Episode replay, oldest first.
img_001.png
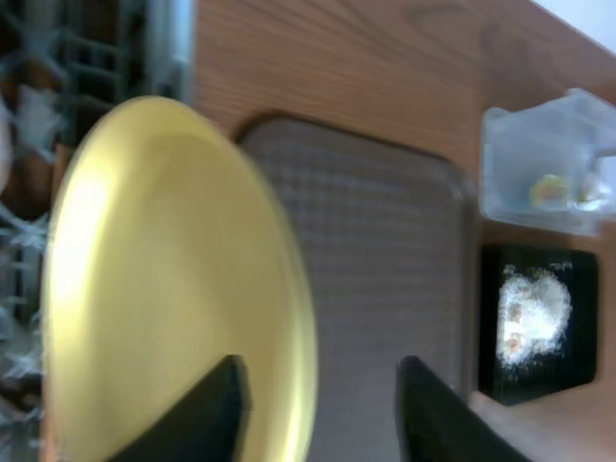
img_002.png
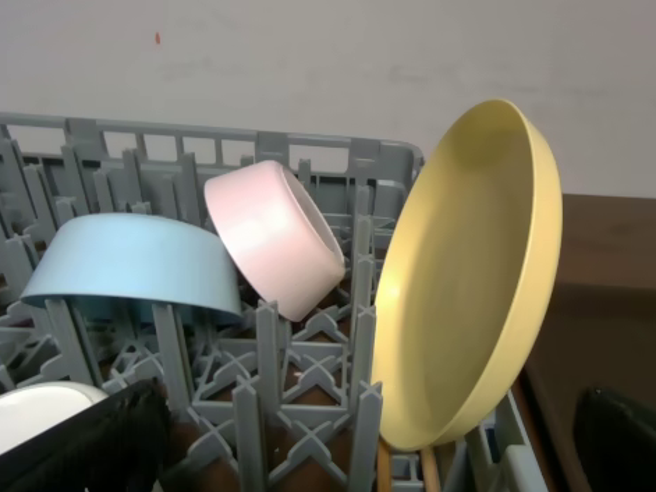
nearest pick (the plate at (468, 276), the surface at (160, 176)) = the plate at (468, 276)
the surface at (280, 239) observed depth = 28.3 centimeters
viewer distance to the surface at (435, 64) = 54.3 centimeters
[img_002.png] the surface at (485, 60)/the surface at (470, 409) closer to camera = the surface at (470, 409)
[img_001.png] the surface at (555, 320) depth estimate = 59.6 centimeters
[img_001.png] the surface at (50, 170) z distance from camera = 24.4 centimeters
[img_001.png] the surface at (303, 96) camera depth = 36.0 centimeters
